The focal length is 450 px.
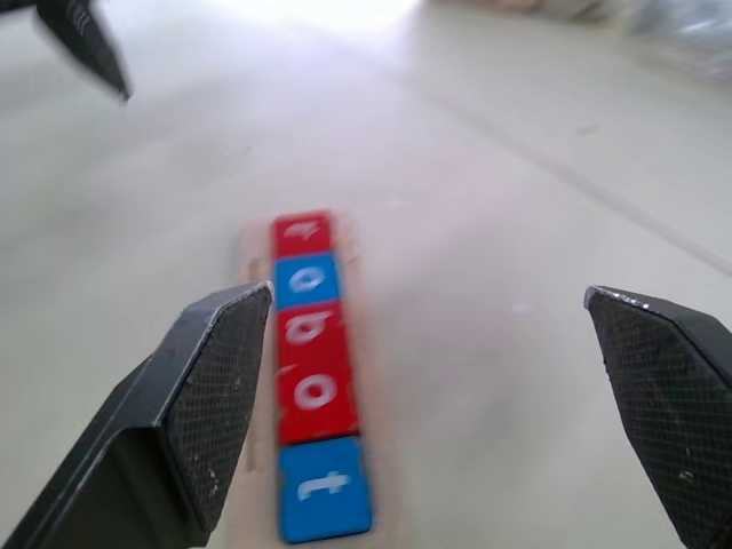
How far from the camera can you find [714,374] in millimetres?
63

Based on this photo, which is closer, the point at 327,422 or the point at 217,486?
the point at 217,486

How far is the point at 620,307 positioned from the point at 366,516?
0.349 ft

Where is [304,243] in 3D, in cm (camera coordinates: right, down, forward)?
(-2.7, -1.5, 22.3)

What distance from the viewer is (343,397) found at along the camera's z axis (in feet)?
0.571

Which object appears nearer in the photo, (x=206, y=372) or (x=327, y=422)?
(x=206, y=372)

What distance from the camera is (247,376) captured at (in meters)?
0.087

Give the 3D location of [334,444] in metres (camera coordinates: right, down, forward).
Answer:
(-0.009, 0.061, 0.162)

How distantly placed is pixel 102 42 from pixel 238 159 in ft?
0.296

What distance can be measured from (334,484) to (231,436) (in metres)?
0.090

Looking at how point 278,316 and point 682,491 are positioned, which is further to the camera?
point 278,316

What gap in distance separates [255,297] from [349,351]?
9.8 cm

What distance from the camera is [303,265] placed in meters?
0.214

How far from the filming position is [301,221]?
232mm

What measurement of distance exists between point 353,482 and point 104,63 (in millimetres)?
195

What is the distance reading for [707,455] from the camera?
6.4 cm

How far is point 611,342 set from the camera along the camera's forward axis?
0.304 feet

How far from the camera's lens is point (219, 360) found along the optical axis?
0.237 ft

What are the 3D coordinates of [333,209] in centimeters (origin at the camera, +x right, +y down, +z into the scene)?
(-1.4, -3.4, 24.0)

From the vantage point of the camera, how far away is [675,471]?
0.070 meters

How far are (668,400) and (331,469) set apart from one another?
114 millimetres
